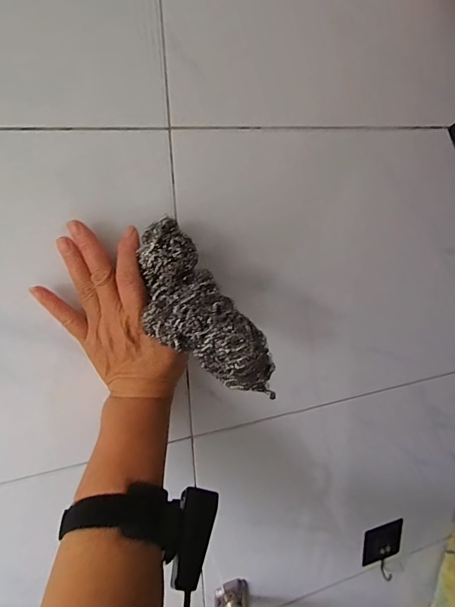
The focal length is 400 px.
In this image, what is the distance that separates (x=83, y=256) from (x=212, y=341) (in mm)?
127

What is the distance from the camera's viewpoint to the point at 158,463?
321mm

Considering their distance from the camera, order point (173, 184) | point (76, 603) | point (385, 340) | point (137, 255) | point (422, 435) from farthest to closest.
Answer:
point (422, 435) > point (385, 340) > point (173, 184) > point (137, 255) > point (76, 603)

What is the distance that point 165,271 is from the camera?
306 mm

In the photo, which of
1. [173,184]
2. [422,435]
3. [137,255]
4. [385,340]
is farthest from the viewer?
[422,435]

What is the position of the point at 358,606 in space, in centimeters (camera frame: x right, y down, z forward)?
(19.9, 45.9, 61.4)

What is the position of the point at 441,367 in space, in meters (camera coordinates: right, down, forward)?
(0.266, 0.079, 0.503)

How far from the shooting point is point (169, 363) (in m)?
0.335

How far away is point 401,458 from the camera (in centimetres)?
58.3

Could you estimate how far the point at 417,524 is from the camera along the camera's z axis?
0.593 m

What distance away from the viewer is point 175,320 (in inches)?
11.47

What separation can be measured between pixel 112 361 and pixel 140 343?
0.109ft

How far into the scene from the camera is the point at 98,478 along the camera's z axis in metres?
0.295

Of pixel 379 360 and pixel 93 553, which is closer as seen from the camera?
pixel 93 553

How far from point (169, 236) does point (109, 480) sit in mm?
185

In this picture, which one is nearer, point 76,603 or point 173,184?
point 76,603

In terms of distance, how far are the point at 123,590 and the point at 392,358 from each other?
14.91 inches

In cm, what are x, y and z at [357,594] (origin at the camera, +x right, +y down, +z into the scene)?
(19.7, 44.0, 61.1)

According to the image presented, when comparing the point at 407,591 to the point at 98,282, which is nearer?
the point at 98,282

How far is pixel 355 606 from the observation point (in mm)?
612

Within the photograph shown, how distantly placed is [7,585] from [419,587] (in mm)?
617

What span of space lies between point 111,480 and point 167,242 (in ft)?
0.588

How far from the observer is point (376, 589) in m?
0.625
